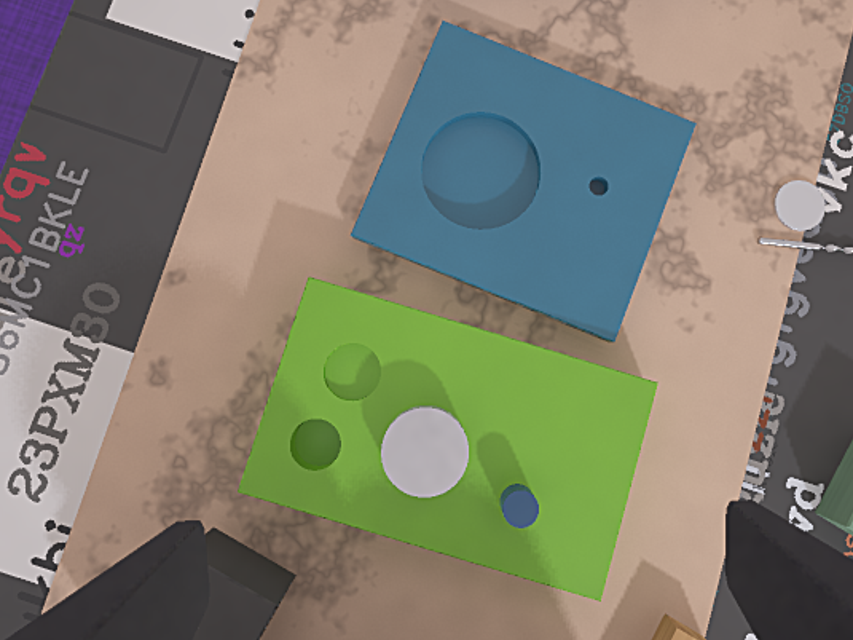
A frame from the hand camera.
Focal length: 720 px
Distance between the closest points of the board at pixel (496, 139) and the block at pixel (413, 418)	11 millimetres
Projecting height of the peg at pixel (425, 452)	10 millimetres
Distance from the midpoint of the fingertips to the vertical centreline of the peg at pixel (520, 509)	32 millimetres
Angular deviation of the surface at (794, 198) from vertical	90 deg
